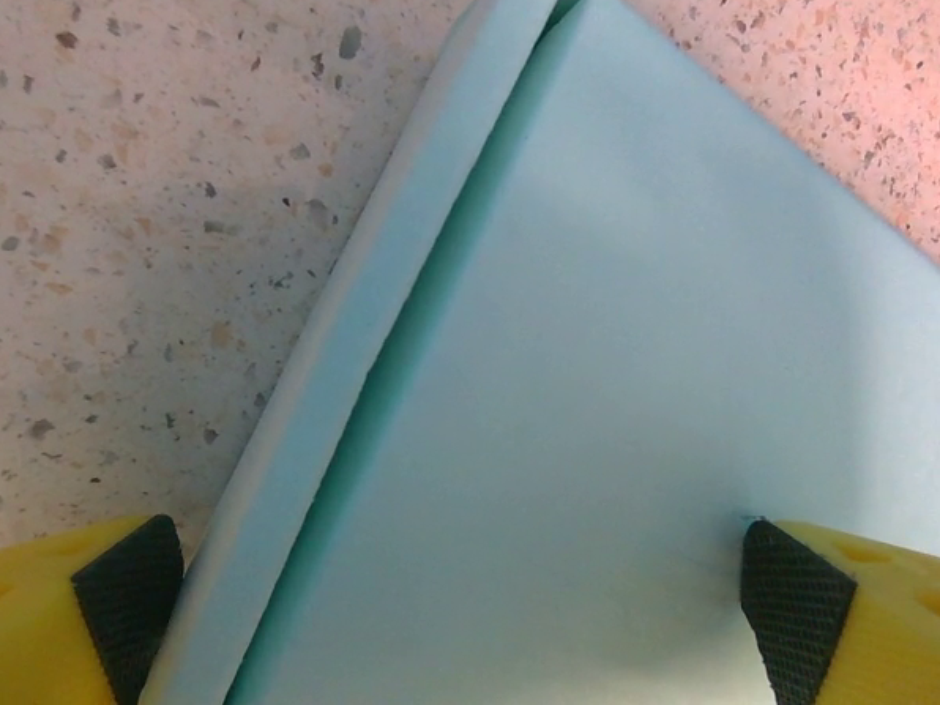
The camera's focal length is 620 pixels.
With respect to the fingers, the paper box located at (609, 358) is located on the right.
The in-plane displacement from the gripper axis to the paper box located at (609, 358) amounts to 2.1 cm right and 3.0 cm up.
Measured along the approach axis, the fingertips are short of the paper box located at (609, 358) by 0.7 cm.
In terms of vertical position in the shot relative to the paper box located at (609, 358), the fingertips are further down.
